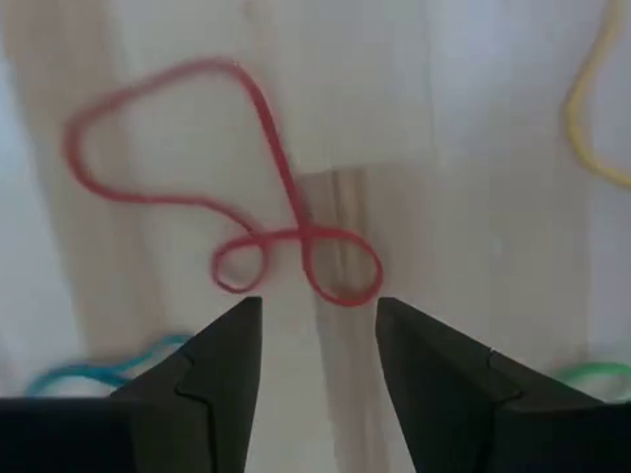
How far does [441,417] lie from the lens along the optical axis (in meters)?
0.075

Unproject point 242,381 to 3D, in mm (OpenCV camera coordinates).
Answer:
(-14, 27, 78)

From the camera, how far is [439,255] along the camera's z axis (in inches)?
5.53

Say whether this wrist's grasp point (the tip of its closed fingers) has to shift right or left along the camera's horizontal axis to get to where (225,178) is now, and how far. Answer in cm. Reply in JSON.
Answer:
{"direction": "left", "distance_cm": 3.1}

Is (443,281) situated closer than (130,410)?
No

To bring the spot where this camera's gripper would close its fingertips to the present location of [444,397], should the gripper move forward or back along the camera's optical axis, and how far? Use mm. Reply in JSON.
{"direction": "back", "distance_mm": 36}

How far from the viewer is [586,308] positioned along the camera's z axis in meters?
0.142

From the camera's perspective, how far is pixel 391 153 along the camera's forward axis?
0.133m

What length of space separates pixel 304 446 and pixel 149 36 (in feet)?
0.500

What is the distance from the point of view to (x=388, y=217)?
138mm

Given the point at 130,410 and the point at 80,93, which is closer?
the point at 130,410

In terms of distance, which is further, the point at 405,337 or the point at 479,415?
the point at 405,337

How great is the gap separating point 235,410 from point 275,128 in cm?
8.8

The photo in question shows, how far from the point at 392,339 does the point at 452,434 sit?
27 millimetres

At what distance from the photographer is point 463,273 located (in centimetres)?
14.2

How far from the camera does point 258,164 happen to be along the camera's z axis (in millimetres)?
136

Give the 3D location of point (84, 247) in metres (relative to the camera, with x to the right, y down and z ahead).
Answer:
(-0.082, 0.004, 0.146)

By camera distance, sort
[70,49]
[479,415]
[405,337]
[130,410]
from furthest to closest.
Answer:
[70,49] > [405,337] > [479,415] > [130,410]

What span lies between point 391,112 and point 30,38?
0.381 ft

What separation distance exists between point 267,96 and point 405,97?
4.1 centimetres

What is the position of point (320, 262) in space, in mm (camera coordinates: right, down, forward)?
(1, 8, 143)

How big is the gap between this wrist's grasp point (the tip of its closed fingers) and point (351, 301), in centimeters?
3.8

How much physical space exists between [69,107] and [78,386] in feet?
0.348

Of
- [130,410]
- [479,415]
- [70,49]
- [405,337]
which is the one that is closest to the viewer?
[130,410]

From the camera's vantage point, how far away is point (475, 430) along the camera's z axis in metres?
0.065

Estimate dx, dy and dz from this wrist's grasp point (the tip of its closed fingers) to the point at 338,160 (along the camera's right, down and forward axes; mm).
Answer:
(6, -43, 25)

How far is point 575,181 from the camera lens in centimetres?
13.3
